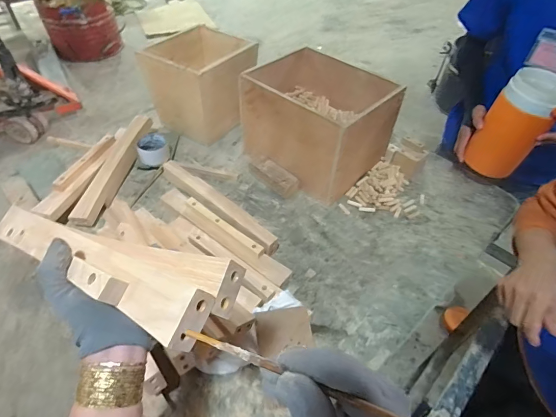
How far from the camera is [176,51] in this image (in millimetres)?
1037

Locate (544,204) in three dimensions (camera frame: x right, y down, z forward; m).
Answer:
(0.466, -0.007, 0.618)

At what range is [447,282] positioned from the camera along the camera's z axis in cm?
72.4

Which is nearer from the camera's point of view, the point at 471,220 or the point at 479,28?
the point at 471,220

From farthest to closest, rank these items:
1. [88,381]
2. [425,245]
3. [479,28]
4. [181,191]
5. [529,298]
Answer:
[479,28] → [181,191] → [425,245] → [529,298] → [88,381]

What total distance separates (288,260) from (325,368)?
23.43 inches

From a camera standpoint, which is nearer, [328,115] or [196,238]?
[196,238]

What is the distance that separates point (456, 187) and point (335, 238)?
40.7cm

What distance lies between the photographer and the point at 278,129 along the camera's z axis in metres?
0.894

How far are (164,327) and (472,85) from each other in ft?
3.781

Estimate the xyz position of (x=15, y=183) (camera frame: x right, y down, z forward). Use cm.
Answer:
(-63.1, -6.1, 84.6)

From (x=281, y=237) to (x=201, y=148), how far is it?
0.406 metres

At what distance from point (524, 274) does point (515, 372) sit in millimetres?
364

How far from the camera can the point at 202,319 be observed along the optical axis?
28.2 centimetres

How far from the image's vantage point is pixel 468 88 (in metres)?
1.104

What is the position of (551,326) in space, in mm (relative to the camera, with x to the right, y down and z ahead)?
(349, 151, 451)

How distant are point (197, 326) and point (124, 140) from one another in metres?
0.817

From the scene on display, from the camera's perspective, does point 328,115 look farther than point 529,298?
Yes

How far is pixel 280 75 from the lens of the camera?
101.4 centimetres

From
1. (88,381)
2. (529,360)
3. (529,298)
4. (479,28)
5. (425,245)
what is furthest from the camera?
(479,28)

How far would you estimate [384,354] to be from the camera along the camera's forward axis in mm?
644

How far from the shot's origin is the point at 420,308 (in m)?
0.708

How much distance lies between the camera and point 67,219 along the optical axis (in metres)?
0.801
